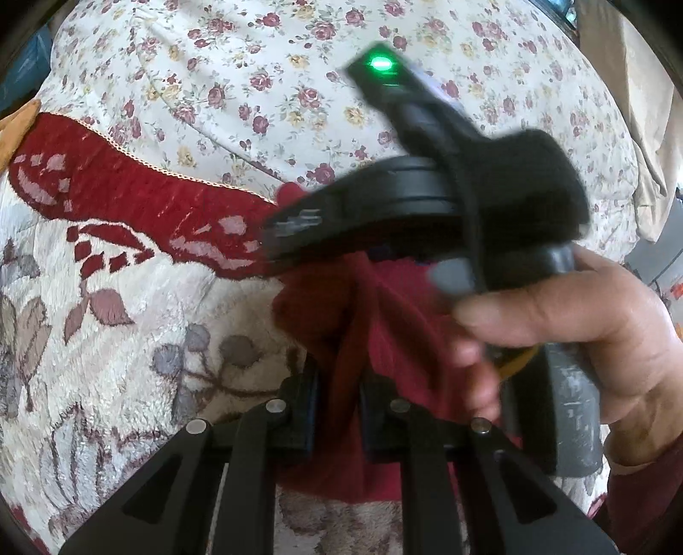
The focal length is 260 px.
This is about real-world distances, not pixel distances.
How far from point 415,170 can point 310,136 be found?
24.7 centimetres

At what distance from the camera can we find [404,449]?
2.50 inches

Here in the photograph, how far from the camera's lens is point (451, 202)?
0.066m

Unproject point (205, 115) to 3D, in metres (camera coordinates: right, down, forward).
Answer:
(-0.155, -0.201, 0.232)

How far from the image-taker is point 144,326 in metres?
0.147

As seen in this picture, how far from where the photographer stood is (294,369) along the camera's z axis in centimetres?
16.7

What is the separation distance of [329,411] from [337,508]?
3.23 inches

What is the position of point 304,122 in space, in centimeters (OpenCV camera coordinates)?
(-3.8, -18.8, 25.8)

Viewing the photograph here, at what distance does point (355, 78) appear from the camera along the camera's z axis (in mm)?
96

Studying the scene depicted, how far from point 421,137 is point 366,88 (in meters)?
0.045

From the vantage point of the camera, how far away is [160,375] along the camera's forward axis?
0.127 meters

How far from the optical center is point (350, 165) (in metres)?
0.286

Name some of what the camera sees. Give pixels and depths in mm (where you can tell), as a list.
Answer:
- floral quilt [255,85]: 231 mm
- patterned blanket [129,341]: 138 mm
- red garment [383,341]

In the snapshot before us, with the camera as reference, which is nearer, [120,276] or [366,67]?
[366,67]

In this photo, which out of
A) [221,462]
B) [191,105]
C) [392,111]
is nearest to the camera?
[221,462]

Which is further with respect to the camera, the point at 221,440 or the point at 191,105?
the point at 191,105

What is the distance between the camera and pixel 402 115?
79 mm

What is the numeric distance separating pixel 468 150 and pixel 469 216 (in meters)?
0.020
